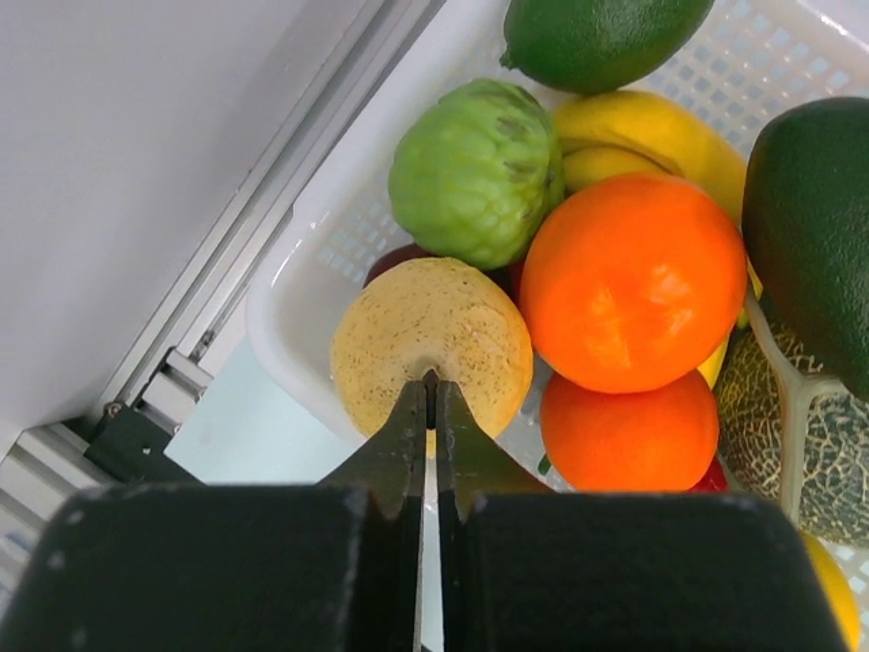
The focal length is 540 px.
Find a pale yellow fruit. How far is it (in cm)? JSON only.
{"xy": [432, 340], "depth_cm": 15.4}
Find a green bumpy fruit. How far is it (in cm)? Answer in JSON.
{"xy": [475, 170], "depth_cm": 19.4}
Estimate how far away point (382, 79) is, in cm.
35.1
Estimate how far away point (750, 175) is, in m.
0.179
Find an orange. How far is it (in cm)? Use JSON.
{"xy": [632, 279], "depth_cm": 17.9}
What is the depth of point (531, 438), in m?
0.287
